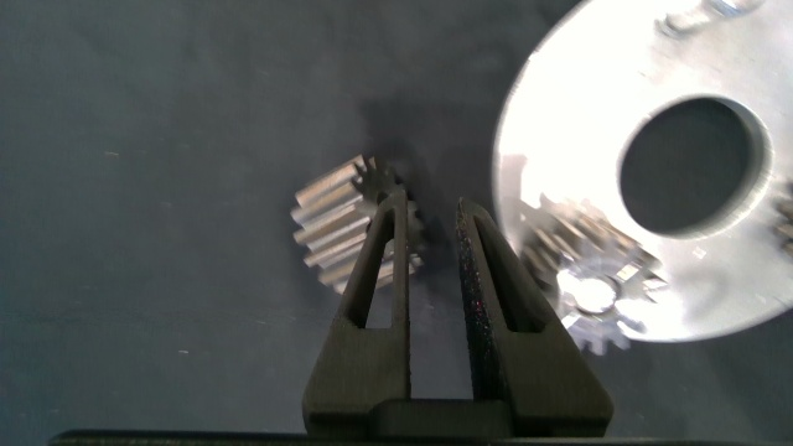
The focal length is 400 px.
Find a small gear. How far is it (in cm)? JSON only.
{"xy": [590, 264], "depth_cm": 13.1}
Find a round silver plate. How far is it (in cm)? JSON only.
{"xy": [612, 68], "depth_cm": 13.2}
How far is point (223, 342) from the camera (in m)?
0.181
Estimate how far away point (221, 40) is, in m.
0.146
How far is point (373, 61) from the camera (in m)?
0.144
